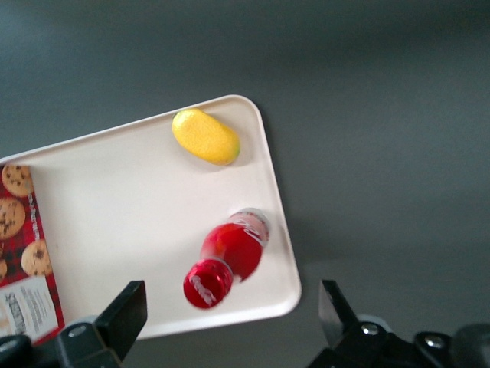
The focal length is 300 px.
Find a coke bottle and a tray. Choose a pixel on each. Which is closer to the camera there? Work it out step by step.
Coke bottle: pixel (232, 248), depth ≈ 22.4 cm
Tray: pixel (130, 203), depth ≈ 37.6 cm
Depths: 22.4 < 37.6
Closer: coke bottle
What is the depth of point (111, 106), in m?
0.377
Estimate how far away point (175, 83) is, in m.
0.367
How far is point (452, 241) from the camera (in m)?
0.334
